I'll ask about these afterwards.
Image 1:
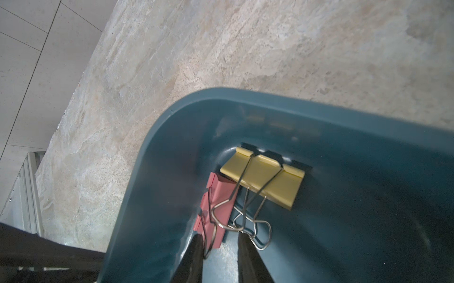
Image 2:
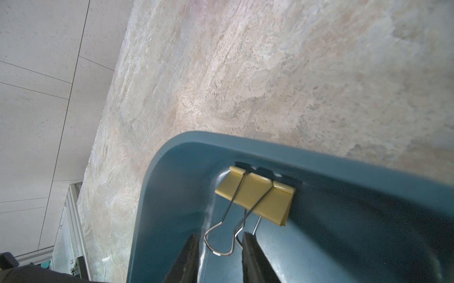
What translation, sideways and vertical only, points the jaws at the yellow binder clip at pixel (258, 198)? 2.5 cm to the right, then 1.1 cm up
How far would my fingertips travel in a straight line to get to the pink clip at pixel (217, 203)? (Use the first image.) 2.7 cm
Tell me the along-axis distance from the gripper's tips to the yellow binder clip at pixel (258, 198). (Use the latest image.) 2.2 cm
